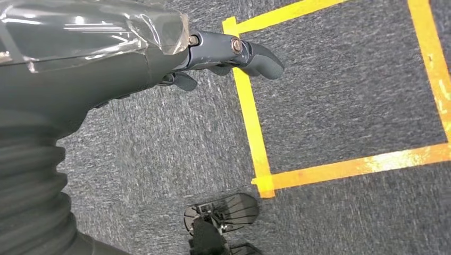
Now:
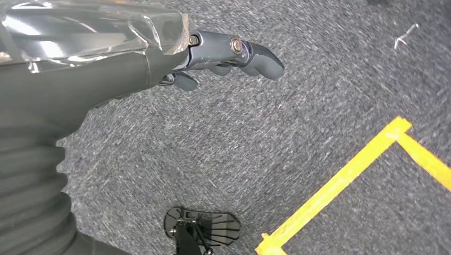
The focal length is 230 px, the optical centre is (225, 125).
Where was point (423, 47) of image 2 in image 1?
out of view
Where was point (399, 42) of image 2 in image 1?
out of view
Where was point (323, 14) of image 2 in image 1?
out of view
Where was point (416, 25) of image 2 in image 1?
out of view
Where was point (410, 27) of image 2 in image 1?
out of view
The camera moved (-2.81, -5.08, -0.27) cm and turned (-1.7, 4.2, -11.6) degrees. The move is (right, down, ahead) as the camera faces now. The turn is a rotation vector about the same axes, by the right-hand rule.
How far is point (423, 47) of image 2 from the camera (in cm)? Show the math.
Same point in image 1: out of view, so can't triangulate
Estimated depth ≈ 42.8 cm
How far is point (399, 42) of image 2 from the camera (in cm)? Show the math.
Same point in image 1: out of view, so can't triangulate
Estimated depth ≈ 43.4 cm
